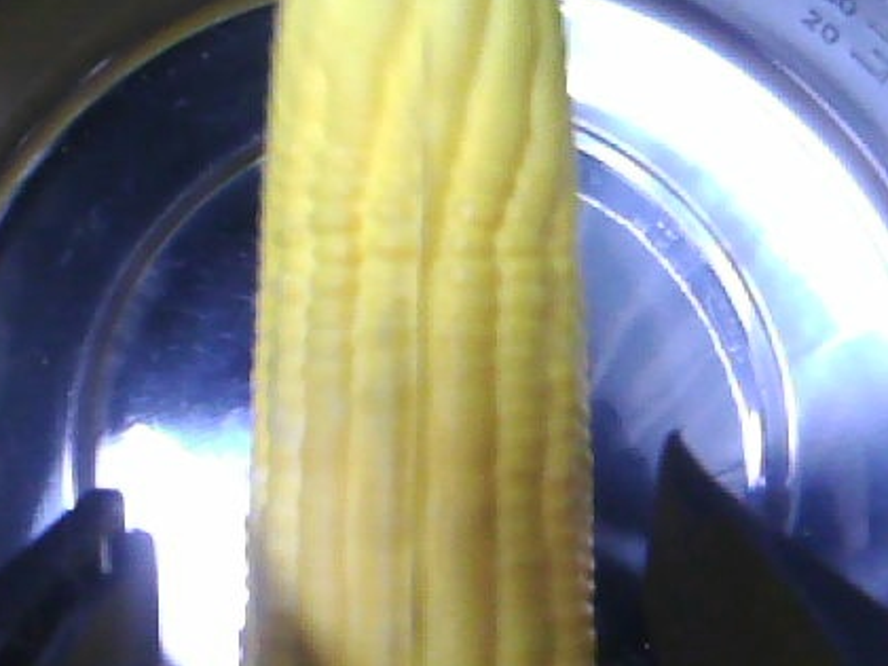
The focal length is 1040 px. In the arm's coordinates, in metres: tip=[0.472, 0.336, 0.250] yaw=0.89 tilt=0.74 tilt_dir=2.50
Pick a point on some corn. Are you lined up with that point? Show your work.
Corn: at (417, 643)
Going straight down, the gripper lands at: (403, 556)
Offset right in the picture ≈ 0.003 m
Offset up in the picture ≈ -0.010 m
Picture right, in the arm's axes = (cos(yaw), sin(yaw)) = (cos(0.89), sin(0.89)) = (0.629, 0.777)
Picture up, in the arm's axes = (-sin(yaw), cos(yaw)) = (-0.777, 0.629)
Move = offset right × picture right + offset up × picture up = 0.003 × (0.629, 0.777) + (-0.010) × (-0.777, 0.629) = (0.010, -0.004) m
New position = tip + move = (0.472, 0.336) + (0.010, -0.004) = (0.482, 0.332) m
Distance to move = √(0.010² + (-0.004)²) = 0.011 m
Lined up (within 0.02 m)? 0.011 < 0.02, so yes
